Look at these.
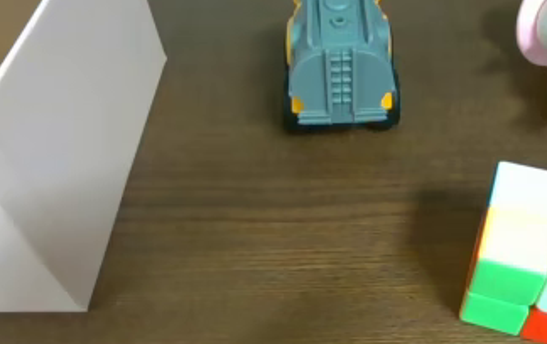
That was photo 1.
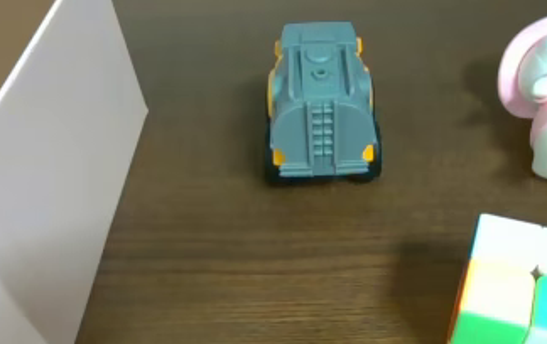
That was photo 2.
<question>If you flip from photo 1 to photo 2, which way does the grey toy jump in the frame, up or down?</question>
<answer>down</answer>
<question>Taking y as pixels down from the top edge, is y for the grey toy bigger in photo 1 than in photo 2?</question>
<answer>no</answer>
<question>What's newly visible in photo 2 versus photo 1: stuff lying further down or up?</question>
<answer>up</answer>
